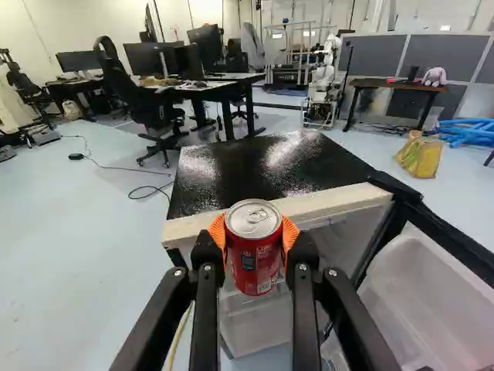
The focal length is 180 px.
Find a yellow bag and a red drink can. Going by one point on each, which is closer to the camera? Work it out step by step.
Yellow bag: at (421, 154), depth ≈ 173.0 cm
Red drink can: at (254, 260), depth ≈ 15.6 cm
Compare the depths: 15.6 < 173.0
Closer to the camera: red drink can
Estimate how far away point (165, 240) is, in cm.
29.5
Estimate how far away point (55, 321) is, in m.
0.907
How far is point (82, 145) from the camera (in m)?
2.872
